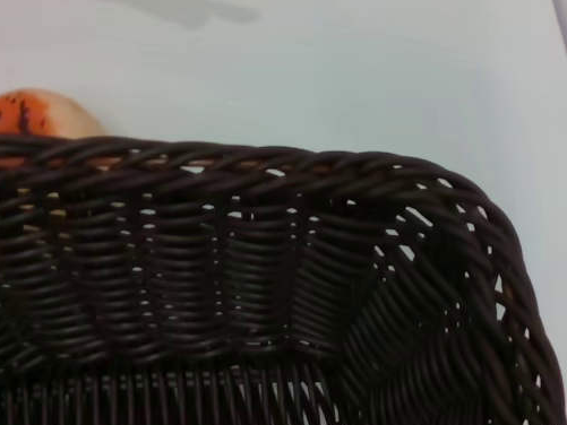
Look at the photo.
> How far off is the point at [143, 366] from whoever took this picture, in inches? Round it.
11 inches.
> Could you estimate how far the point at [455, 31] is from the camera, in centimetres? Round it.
41 centimetres.
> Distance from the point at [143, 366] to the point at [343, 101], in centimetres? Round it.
18 centimetres.
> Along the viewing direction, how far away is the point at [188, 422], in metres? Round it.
0.28 metres.
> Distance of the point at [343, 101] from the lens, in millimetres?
372 millimetres.
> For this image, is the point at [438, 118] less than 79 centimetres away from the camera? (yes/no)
Yes.
